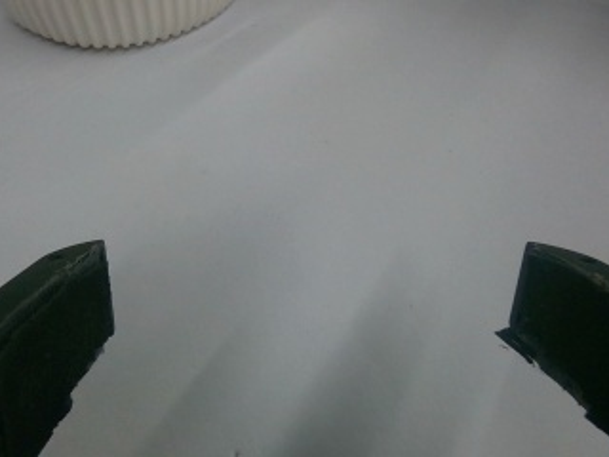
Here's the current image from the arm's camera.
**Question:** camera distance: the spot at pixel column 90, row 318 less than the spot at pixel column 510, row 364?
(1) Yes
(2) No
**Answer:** (1)

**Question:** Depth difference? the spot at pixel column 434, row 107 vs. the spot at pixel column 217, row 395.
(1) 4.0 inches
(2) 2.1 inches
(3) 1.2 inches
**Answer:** (1)

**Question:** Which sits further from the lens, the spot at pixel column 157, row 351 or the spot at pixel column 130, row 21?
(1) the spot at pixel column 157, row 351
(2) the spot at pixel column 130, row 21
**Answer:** (2)

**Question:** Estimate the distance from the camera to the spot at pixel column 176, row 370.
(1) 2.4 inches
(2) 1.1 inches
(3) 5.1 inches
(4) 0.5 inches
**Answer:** (3)

